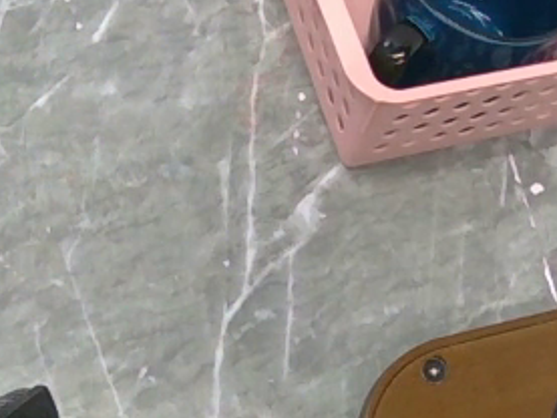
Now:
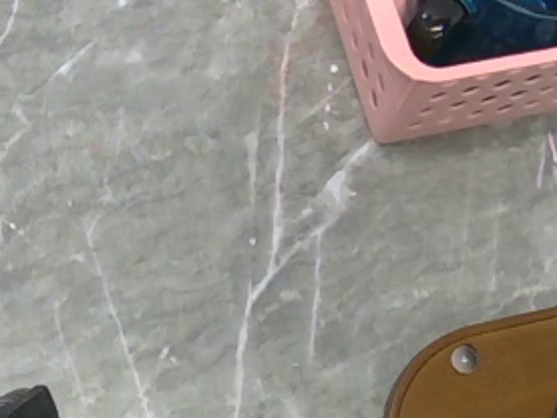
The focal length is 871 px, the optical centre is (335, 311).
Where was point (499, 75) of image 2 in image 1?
[458, 96]
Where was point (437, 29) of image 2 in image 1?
[398, 55]
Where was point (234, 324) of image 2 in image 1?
[210, 343]
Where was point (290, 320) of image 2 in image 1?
[265, 338]
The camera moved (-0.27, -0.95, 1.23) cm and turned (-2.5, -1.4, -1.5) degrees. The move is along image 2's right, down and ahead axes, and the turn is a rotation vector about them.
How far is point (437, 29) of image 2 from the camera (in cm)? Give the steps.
Match in image 1: (398, 55)
Lens distortion: small
Without the rotation = (398, 55) rotated by (2.5, 1.4, 1.5) degrees = (428, 15)
Disparity in y = 15 - 29 = -14 px
Pixels from centre = 15 - 311 = -296 px
Depth = (focal length · move down - pixels from centre · move ahead) / disparity = (871 · (-0.95) - (-296) · 1.23) / (-14) = (-827.45 - (-364.08)) / (-14) = -463.37 / (-14) = 33.1 cm
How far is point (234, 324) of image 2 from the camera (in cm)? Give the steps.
Match in image 1: (210, 343)
Lens distortion: small
Without the rotation = (210, 343) rotated by (2.5, 1.4, 1.5) degrees = (231, 302)
Disparity in y = 302 - 324 = -22 px
Pixels from centre = 302 - 311 = -9 px
Depth = (focal length · move down - pixels from centre · move ahead) / disparity = (871 · (-0.95) - (-9) · 1.23) / (-22) = (-827.45 - (-11.07)) / (-22) = -816.38 / (-22) = 37.1 cm
